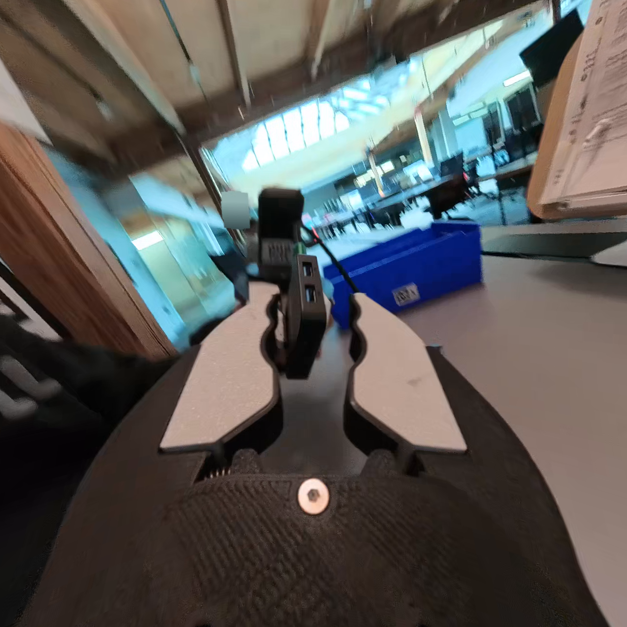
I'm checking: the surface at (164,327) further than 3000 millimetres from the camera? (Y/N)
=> Y
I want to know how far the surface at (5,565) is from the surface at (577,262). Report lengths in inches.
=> It comes to 28.0 inches.
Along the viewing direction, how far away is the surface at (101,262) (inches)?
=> Maybe 31.5 inches.
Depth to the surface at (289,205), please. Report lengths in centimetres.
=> It's roughly 25.7 centimetres from the lens.
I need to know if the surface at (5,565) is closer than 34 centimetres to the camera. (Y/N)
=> Y
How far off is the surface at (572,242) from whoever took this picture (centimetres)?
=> About 46.5 centimetres.
